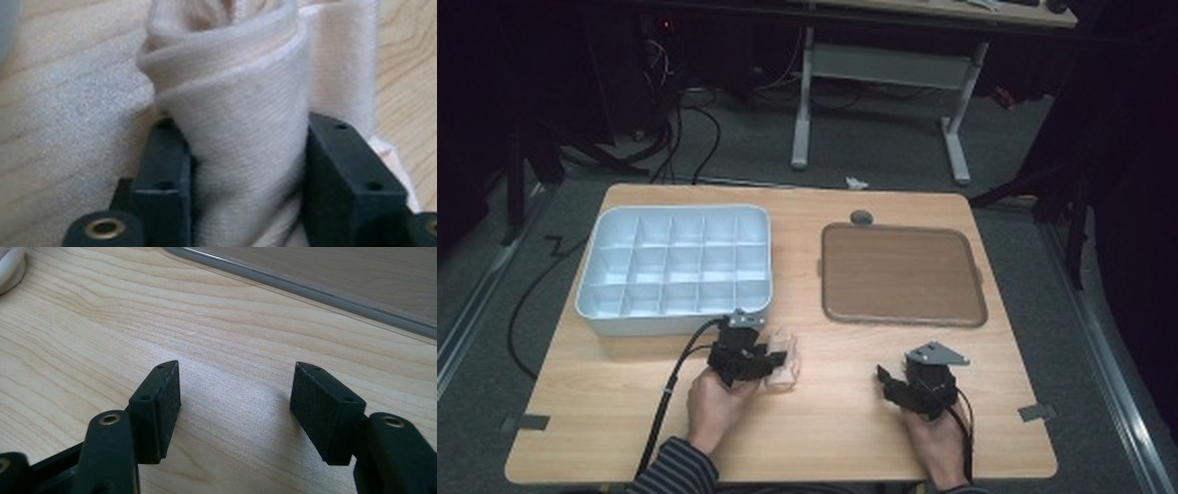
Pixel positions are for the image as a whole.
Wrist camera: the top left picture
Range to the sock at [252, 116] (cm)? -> Around 8.1 cm.
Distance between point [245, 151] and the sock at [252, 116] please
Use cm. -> Close to 0.6 cm.
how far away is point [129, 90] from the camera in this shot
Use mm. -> Around 122 mm.
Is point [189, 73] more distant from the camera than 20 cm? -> No
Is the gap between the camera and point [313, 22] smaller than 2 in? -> No
